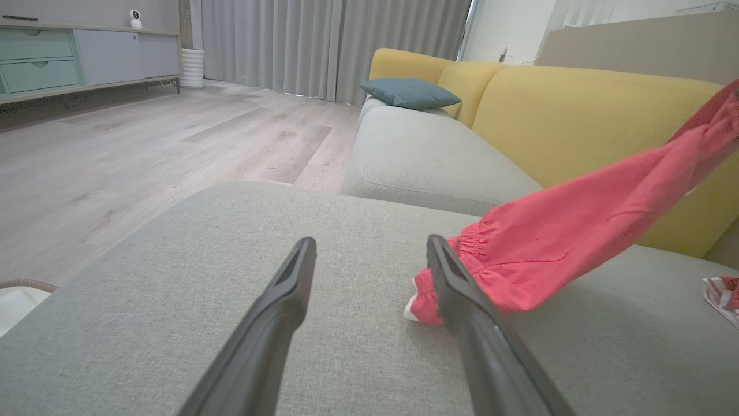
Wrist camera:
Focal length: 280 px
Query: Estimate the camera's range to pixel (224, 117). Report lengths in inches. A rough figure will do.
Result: 82 in
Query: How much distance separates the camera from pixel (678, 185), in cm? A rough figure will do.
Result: 19 cm
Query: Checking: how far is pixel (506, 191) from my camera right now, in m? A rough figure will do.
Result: 0.69 m
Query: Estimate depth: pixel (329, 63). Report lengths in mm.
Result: 3369 mm
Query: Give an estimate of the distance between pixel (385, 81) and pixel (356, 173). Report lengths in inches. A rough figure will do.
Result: 52 in
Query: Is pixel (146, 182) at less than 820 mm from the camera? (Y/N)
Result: N
